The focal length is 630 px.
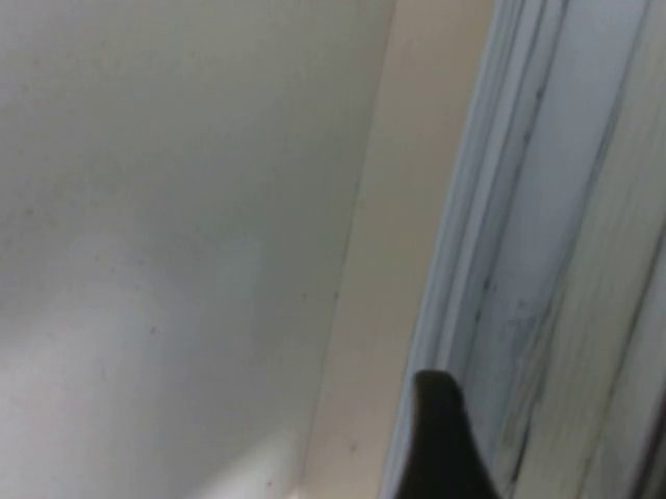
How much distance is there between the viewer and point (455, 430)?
8.9 cm

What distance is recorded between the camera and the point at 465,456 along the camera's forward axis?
0.082m

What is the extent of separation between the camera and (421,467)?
8.0 cm

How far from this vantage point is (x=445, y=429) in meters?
0.089

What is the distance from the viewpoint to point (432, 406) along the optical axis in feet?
0.313

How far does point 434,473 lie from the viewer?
79 mm
